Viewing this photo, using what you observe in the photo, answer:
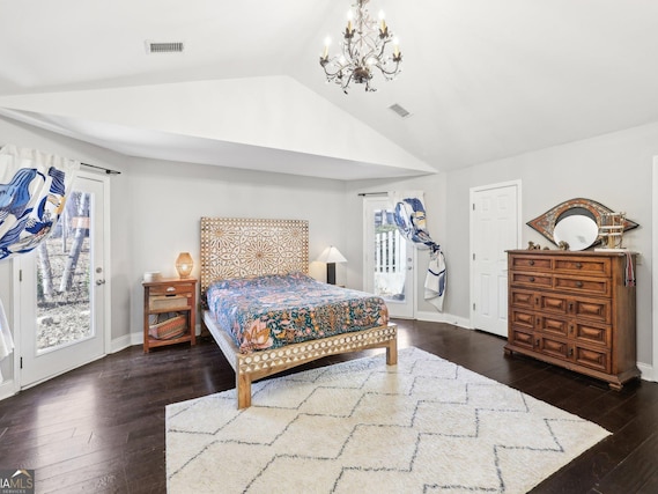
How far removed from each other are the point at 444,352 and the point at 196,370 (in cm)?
288

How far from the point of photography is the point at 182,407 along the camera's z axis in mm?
2566

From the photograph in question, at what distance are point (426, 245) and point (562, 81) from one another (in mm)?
2889

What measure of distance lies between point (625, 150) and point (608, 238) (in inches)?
36.3

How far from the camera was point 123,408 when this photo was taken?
2.58 meters

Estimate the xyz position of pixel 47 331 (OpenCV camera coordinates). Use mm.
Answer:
(-2912, 875, 3249)

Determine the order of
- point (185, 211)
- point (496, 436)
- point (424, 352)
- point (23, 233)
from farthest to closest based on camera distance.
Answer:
point (185, 211)
point (424, 352)
point (23, 233)
point (496, 436)

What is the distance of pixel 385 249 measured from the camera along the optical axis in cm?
572

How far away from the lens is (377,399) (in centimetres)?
267

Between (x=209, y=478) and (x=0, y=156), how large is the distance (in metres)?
3.15

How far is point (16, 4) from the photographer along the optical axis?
6.15 feet

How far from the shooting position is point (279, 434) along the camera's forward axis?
2196 mm

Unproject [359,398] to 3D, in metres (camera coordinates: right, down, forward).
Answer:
(0.26, 1.31, 2.69)

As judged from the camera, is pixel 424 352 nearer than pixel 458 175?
Yes

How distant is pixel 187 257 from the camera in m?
4.36

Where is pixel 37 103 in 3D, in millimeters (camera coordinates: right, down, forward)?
(-2516, -1239, 2707)

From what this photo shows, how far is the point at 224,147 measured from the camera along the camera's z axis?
12.2 feet

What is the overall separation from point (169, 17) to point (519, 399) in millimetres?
4127

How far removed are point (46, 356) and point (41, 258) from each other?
996 millimetres

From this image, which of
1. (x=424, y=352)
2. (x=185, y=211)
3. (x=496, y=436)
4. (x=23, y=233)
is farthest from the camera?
(x=185, y=211)

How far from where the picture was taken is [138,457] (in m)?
1.99

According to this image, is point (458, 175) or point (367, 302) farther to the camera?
point (458, 175)
